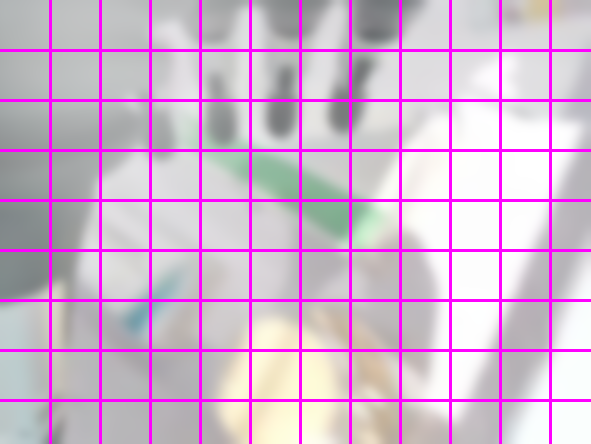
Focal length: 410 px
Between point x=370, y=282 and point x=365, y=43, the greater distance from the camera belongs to point x=370, y=282.
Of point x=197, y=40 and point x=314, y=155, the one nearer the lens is point x=197, y=40.
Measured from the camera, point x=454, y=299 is 21.9 cm away.
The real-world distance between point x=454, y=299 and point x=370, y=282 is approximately 4.1 cm.
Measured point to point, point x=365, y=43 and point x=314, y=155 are 15.0 cm apart.
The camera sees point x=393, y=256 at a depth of 23.4 cm.
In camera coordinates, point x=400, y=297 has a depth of 22.7 cm.
